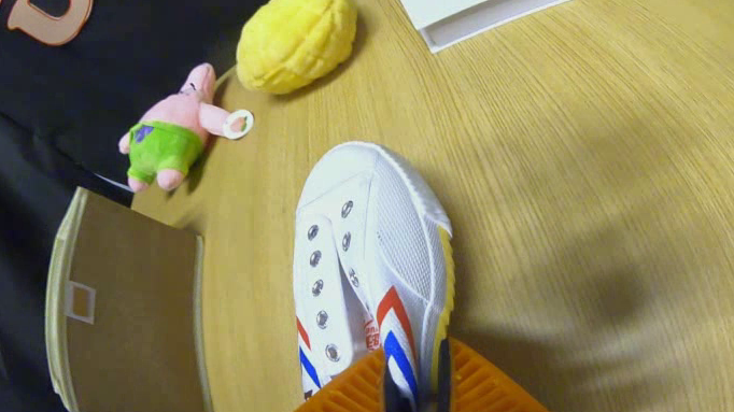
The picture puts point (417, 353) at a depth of 122 mm.
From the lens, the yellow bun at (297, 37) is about 321 mm away.
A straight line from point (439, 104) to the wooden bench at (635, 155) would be 156 mm long.
